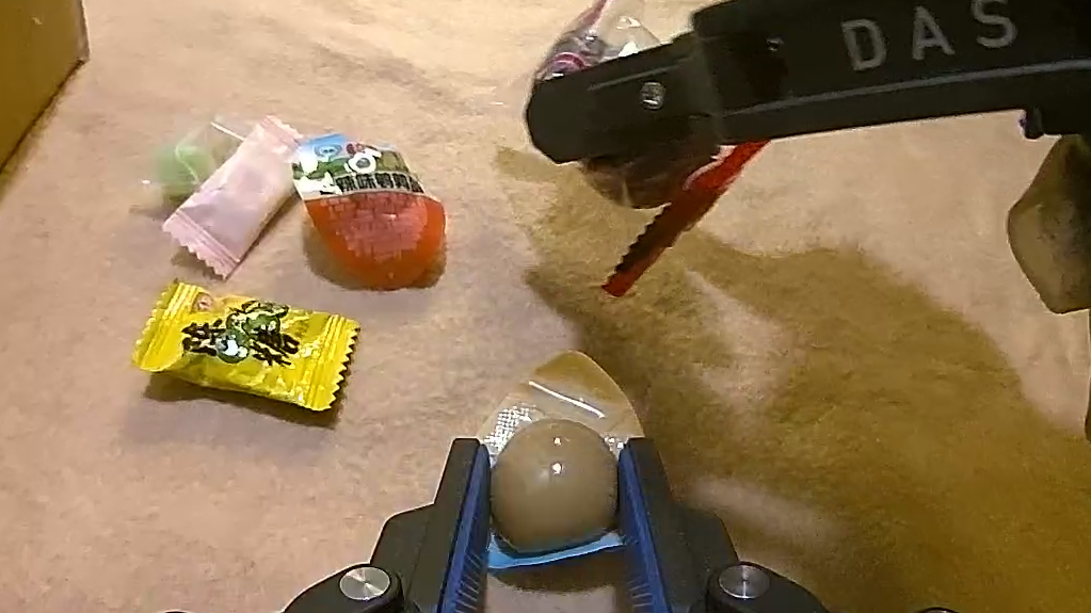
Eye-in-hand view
Q: Which object, the brown egg-shaped snack or the table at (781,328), has more distance to the camera?
A: The table.
Q: How wide is the orange egg pack where the fingers would close on it? (in centimetres)
A: 3.0cm.
Q: What's the distance between the yellow candy at (244,344) and the green sweet at (183,163)? (in centimetres)
A: 6.3cm.
Q: Tell me how far into the scene the green sweet sits, measured from the camera. (in centimetres)
A: 15.7cm.
Q: Kindly provide the distance between the pink wrapper at (234,195) and the brown egg-shaped snack at (551,472). (in centimetres)
A: 10.9cm.
Q: How far away does the pink wrapper sit from the point where this was shot? (in centimetres)
A: 15.5cm.
